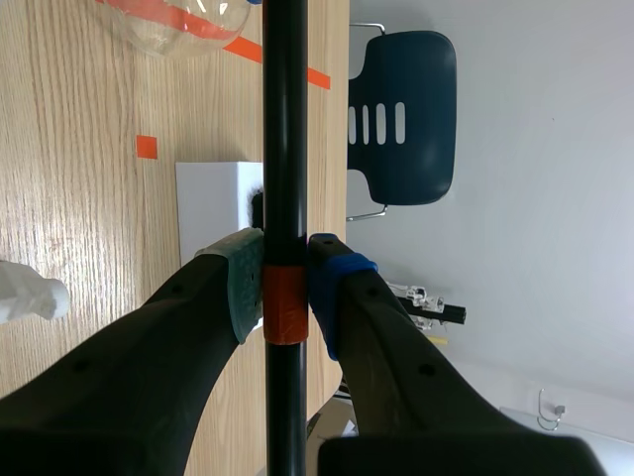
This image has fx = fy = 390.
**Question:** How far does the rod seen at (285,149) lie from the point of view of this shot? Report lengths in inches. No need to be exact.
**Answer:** about 4in

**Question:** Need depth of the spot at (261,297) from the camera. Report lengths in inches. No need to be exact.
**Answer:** about 5in

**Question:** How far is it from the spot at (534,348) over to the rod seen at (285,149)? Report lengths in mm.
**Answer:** about 2321mm

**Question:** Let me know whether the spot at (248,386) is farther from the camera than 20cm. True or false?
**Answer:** true

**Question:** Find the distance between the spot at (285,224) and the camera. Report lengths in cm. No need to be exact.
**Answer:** about 11cm

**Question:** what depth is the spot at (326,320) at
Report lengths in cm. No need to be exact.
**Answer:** about 10cm

